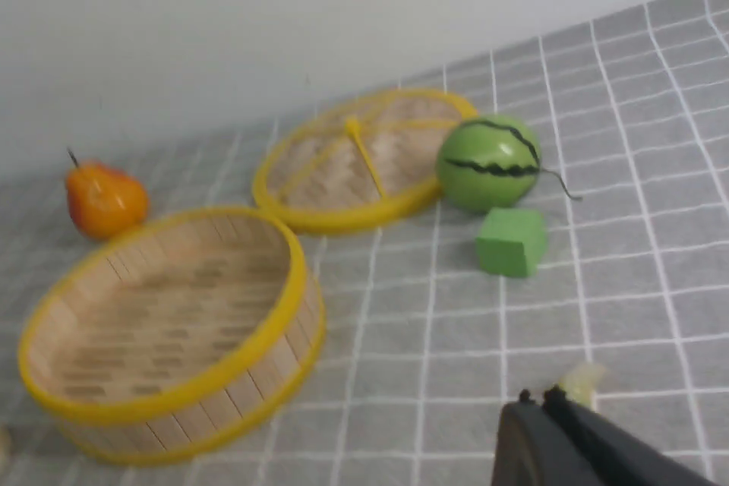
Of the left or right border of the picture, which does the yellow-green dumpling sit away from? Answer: Left
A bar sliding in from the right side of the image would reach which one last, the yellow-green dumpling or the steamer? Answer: The steamer
